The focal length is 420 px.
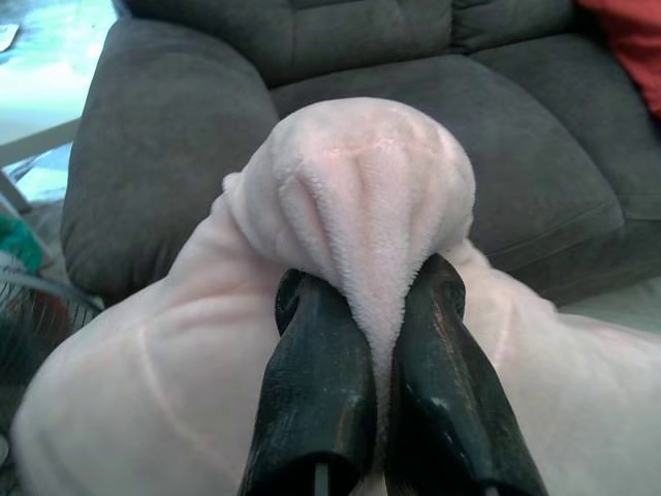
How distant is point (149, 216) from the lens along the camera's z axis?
38.9 cm

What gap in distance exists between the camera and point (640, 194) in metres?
0.652

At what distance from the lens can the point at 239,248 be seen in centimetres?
12.3

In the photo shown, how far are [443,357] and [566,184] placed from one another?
0.669 metres

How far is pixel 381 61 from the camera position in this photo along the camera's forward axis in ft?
2.885

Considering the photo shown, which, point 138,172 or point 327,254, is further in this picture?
point 138,172

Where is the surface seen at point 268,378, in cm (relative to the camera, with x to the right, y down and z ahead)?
(-0.9, 2.0, 6.1)

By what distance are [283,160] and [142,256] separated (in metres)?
0.347

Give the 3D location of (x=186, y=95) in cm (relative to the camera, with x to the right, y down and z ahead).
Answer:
(-18.6, -18.8, 53.7)

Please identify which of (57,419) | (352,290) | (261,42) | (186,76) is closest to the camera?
(352,290)

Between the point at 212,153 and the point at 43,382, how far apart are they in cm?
35.2

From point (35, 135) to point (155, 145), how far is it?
632 mm

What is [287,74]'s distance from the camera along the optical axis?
0.842 metres

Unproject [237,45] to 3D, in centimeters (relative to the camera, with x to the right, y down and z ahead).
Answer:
(-18.0, -37.1, 79.2)

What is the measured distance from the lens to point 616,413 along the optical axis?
0.126 meters

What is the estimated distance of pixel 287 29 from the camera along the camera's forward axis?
806 mm

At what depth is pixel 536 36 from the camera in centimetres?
94.6

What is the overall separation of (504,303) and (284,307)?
7.5 cm

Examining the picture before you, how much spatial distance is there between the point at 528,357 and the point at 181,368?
0.332ft

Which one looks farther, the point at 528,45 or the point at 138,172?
the point at 528,45

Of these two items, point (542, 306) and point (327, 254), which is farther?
point (542, 306)

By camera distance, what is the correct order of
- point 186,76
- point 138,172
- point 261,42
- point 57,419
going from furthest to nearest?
point 261,42, point 186,76, point 138,172, point 57,419

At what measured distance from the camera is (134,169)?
1.387 ft
